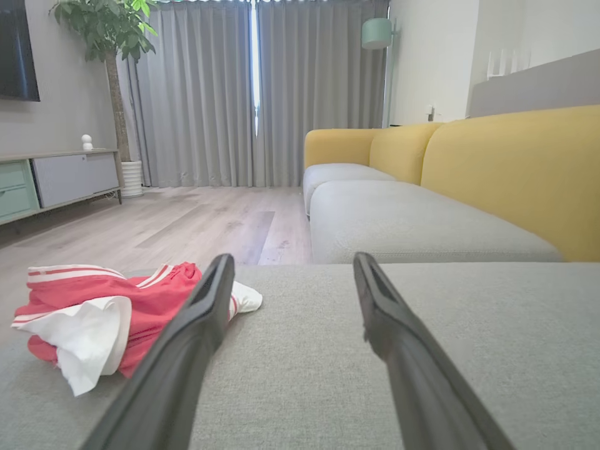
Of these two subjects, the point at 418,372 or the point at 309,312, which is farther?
the point at 309,312

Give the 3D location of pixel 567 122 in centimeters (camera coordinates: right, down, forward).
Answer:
(71.0, -27.2, 81.2)

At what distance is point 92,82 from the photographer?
291.6 cm

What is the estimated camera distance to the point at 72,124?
265.0 cm

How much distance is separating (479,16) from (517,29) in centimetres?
23.9

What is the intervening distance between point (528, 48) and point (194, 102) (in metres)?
3.22

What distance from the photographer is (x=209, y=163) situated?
382.3 centimetres

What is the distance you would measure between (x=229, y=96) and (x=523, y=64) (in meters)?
2.90

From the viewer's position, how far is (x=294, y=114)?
3.71 metres

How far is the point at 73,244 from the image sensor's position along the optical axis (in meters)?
1.75

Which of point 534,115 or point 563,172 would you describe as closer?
point 563,172

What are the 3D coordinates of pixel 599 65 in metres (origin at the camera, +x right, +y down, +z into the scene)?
(1.015, -0.541, 1.021)

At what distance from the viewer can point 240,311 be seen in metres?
0.35

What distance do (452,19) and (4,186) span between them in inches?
115.92

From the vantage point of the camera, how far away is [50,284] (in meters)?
0.28

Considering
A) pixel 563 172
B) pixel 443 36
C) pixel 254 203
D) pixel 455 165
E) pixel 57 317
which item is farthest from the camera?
pixel 254 203

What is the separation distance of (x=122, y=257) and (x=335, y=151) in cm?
206.2

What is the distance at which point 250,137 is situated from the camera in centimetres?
376.2

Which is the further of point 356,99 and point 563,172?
point 356,99

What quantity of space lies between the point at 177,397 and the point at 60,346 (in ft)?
0.87

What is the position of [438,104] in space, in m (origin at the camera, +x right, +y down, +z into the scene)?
(0.996, -0.867, 2.242)

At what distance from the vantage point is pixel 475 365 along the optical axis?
27.1 cm

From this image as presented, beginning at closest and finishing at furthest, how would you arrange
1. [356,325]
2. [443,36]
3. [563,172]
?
[356,325] < [563,172] < [443,36]
